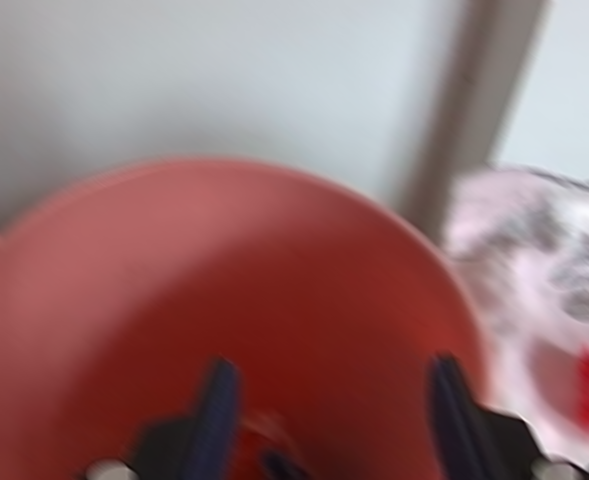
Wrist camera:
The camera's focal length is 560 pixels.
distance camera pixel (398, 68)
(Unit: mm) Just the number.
716
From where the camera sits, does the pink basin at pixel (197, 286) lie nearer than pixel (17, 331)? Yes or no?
No
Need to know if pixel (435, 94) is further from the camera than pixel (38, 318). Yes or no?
Yes
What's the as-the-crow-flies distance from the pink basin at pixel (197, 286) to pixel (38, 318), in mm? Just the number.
104
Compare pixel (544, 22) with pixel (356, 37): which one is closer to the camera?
pixel (544, 22)
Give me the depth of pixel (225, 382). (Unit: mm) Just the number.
112
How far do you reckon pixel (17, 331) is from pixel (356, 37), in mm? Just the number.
561
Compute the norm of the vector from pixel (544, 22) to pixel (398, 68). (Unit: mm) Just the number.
208
